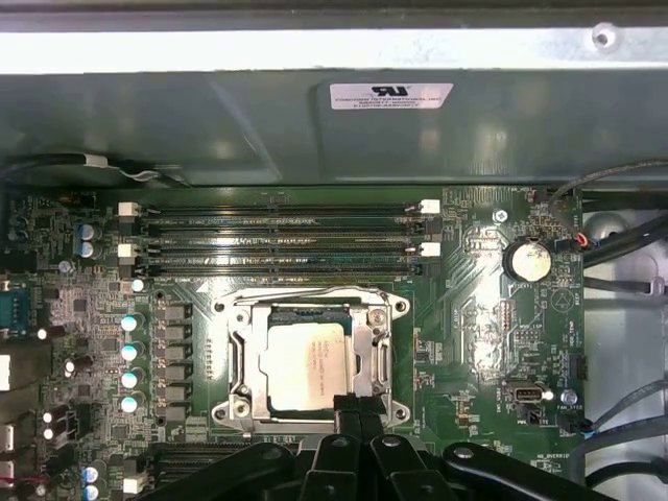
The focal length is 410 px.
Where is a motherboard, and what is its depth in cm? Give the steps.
Position in the image: (186, 326)
Endpoints: (288, 188), (293, 447)
Span in pixels = √((293 − 288)² + (447 − 188)²) = 259 px
Physical span ≈ 13.7 cm
Distance = focal length × physical span / span in pixels = 410 × 13.7 / 259 = 21.7 cm
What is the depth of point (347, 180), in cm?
21.2
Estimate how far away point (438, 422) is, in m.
0.217
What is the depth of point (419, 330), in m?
0.218
